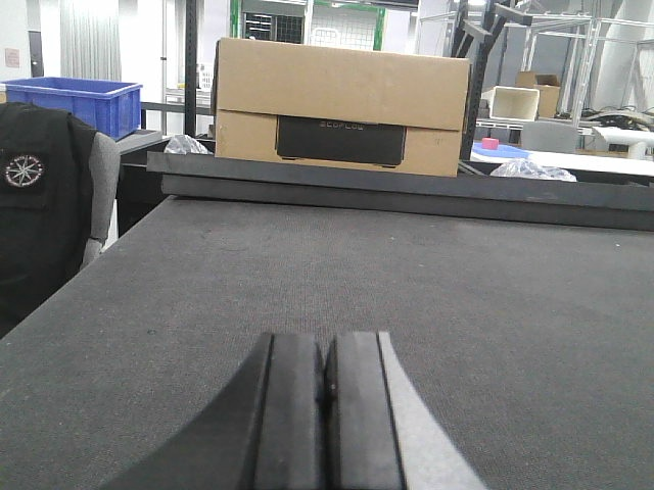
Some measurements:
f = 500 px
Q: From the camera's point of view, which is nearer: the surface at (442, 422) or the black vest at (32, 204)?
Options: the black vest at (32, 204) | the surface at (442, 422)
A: the surface at (442, 422)
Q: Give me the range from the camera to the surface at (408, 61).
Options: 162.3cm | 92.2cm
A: 92.2cm
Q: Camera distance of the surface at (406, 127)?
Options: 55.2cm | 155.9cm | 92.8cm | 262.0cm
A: 92.8cm
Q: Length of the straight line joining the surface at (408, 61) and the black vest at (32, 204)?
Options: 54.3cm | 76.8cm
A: 76.8cm
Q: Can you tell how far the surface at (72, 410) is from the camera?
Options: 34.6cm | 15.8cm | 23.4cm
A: 34.6cm
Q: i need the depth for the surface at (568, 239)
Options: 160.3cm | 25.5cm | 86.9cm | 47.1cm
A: 86.9cm
